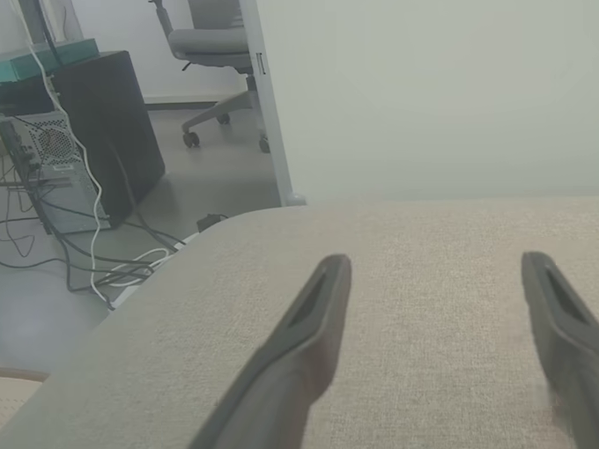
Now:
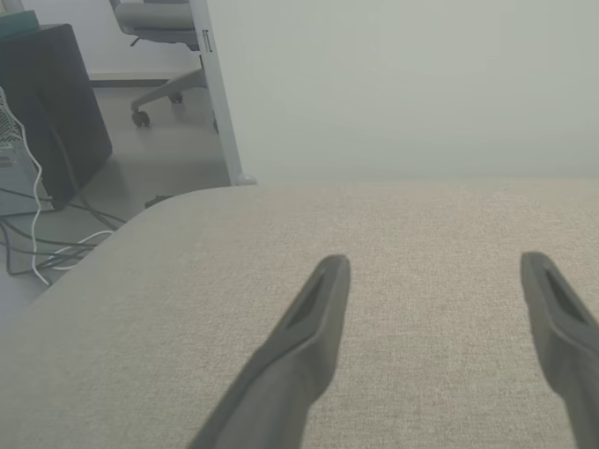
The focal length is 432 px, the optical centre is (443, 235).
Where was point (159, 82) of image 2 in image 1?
[209, 104]
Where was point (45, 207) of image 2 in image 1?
[103, 225]
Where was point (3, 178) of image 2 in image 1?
[64, 198]
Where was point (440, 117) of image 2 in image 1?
[490, 133]
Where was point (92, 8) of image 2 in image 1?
[147, 35]
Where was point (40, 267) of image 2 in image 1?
[98, 283]
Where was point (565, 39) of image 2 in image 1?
out of view
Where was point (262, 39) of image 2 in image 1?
[314, 60]
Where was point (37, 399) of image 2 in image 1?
[104, 431]
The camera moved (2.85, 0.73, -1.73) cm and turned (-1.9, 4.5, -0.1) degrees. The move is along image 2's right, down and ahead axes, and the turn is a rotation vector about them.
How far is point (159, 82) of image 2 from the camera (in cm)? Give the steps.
Same point in image 1: (209, 104)
Lens distortion: too large to triangulate
Depth: about 263.9 cm
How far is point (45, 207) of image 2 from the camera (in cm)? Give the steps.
Same point in image 1: (103, 225)
Lens distortion: too large to triangulate
Depth: about 115.7 cm
